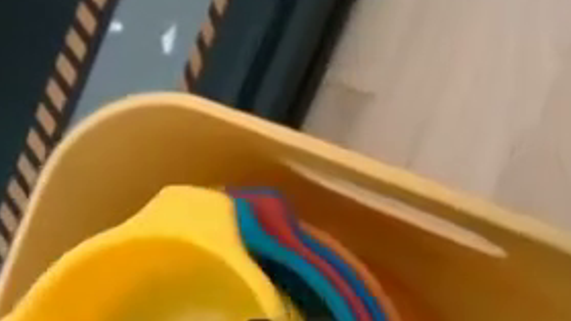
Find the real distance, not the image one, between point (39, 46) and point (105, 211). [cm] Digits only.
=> 160.2
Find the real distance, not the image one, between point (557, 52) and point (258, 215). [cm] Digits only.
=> 9.6
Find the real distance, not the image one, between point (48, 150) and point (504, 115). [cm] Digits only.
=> 146.6
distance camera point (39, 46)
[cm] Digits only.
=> 162.1
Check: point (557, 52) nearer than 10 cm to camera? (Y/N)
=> N
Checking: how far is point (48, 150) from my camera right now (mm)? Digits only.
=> 1512
